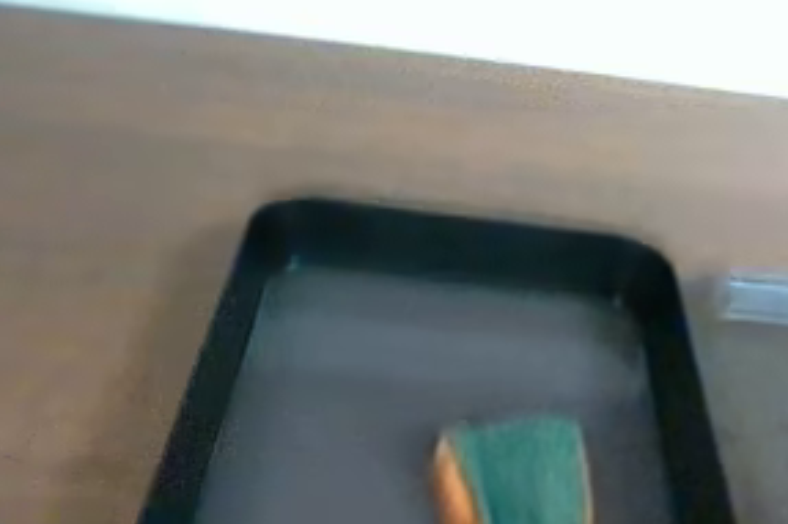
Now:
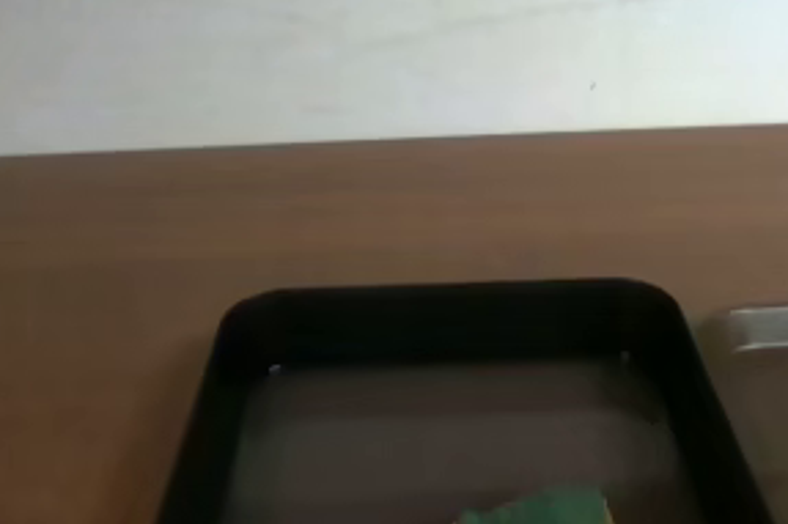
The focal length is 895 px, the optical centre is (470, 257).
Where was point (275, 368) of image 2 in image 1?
[293, 263]
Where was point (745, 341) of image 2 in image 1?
[726, 309]
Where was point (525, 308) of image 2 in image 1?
[533, 245]
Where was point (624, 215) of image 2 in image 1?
[634, 163]
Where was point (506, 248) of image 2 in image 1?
[519, 178]
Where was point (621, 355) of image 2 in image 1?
[612, 301]
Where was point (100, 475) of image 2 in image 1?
[125, 339]
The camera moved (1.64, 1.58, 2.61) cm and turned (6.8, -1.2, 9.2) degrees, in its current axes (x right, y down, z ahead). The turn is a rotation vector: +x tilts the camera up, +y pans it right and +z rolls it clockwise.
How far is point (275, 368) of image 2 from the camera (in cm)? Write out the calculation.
Same point in image 1: (293, 263)
Lens distortion: small
Corrected for the turn = (293, 263) rotated by (-6.8, 1.2, -9.2) degrees = (323, 396)
Parallax in x = 323 - 275 = 48 px
Pixels from centre = 323 - 470 = -147 px
Depth = (focal length × move right - pixels from centre × move ahead) / parallax = (895 × 1.64 - (-147) × 2.61) / 48 = (1467.8 - (-383.67)) / 48 = 1851.47 / 48 = 38.6 cm
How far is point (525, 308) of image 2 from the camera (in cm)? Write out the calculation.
Same point in image 1: (533, 245)
Lens distortion: small
Corrected for the turn = (533, 245) rotated by (-6.8, 1.2, -9.2) degrees = (558, 340)
Parallax in x = 558 - 525 = 33 px
Pixels from centre = 558 - 470 = 88 px
Depth = (focal length × move right - pixels from centre × move ahead) / parallax = (895 × 1.64 - 88 × 2.61) / 33 = (1467.8 - 229.68) / 33 = 1238.12 / 33 = 37.5 cm
